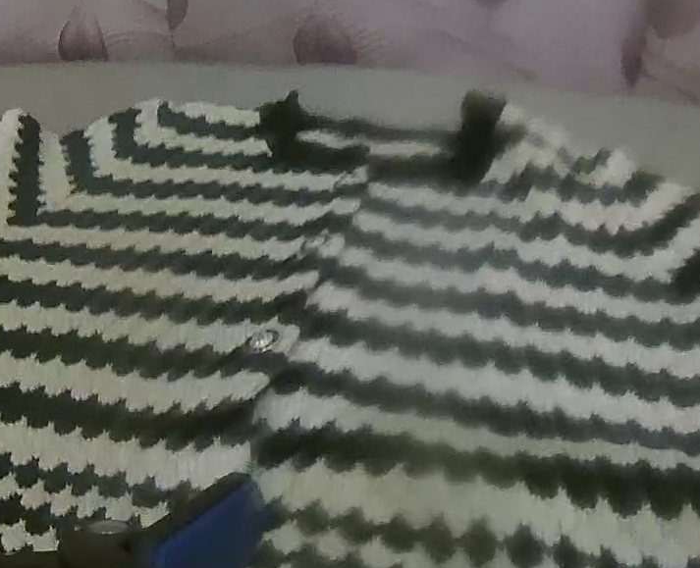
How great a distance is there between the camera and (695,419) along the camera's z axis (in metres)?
0.29

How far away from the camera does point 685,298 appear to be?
0.35 metres

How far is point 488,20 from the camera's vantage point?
26.45 inches

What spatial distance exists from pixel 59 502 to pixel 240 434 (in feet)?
0.27

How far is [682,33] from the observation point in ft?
1.98

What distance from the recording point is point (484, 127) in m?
0.52

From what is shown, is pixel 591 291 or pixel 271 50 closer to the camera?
pixel 591 291

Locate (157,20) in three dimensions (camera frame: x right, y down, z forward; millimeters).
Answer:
(-217, -279, 738)

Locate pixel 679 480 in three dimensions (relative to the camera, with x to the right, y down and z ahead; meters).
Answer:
(0.127, 0.077, 0.259)

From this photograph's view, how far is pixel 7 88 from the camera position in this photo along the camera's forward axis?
784mm

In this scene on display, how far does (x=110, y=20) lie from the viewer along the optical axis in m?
0.75

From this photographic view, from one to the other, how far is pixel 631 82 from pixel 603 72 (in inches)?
1.19

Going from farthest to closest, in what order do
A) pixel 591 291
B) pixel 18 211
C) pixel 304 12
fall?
pixel 304 12
pixel 18 211
pixel 591 291

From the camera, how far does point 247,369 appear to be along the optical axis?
0.33 metres

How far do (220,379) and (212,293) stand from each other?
0.07 meters

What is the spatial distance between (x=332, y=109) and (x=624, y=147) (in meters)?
0.26

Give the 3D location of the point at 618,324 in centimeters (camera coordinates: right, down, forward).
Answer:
(13.2, 2.0, 34.7)

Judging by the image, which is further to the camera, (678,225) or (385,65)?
(385,65)

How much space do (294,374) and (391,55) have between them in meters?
0.47

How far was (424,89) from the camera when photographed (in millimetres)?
694

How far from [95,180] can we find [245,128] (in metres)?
0.13

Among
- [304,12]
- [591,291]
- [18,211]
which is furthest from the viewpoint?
[304,12]
